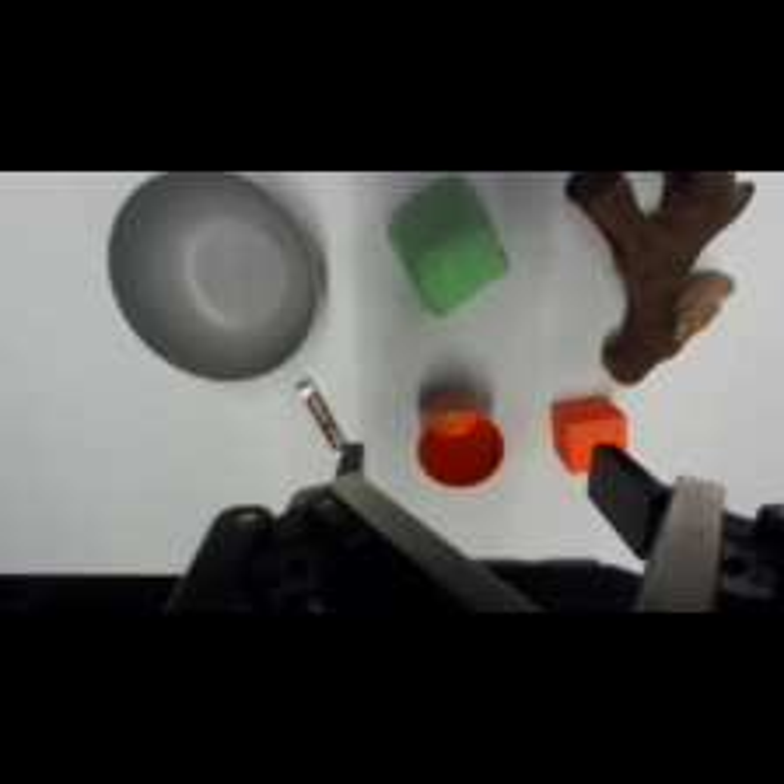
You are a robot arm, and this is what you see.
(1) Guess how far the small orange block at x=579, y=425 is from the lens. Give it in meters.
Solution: 0.403 m
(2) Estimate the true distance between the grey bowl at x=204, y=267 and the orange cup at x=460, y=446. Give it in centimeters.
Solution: 30.3 cm
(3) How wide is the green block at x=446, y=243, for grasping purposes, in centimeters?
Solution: 8.0 cm
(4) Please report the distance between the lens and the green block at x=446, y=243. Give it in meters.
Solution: 0.353 m
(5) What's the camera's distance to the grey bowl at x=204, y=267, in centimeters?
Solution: 39.8 cm
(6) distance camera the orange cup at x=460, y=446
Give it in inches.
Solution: 17.2 in
